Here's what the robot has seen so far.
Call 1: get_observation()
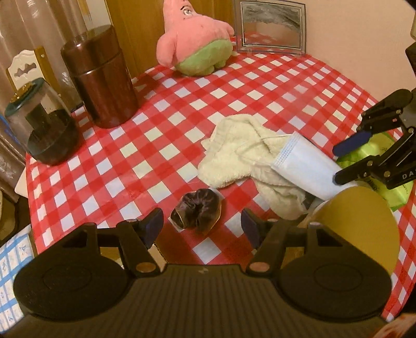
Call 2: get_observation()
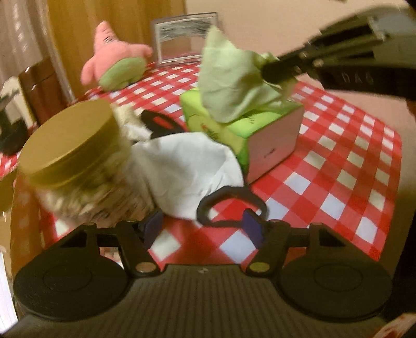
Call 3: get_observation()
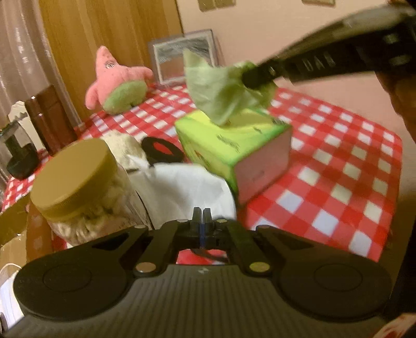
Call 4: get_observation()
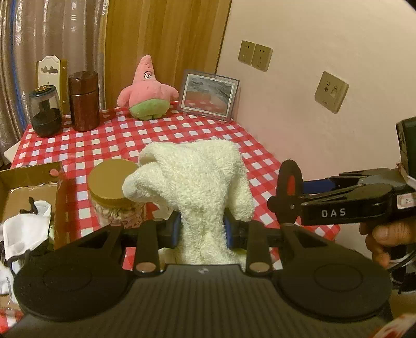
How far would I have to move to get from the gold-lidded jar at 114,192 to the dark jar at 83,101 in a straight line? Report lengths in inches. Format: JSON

{"result_in": 17.6}

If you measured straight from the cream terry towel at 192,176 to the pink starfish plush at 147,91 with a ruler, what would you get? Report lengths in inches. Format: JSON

{"result_in": 23.2}

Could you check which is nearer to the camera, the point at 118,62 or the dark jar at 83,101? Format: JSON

{"result": "dark jar at 83,101"}

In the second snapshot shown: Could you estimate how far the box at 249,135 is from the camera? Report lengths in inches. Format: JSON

{"result_in": 6.7}

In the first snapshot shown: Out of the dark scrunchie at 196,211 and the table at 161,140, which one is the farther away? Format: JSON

{"result": "table"}

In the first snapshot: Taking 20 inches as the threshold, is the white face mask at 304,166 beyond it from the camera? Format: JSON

{"result": false}

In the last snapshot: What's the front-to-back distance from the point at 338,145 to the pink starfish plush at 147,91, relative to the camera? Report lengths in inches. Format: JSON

{"result_in": 7.7}

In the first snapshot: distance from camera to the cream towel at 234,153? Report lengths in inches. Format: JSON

{"result_in": 11.0}

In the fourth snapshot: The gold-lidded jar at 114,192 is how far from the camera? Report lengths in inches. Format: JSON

{"result_in": 10.3}

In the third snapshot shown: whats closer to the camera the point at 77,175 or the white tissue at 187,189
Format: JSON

{"result": "point at 77,175"}

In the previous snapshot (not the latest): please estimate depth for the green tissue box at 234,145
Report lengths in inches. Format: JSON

{"result_in": 7.7}

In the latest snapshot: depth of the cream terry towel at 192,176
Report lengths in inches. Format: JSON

{"result_in": 5.1}

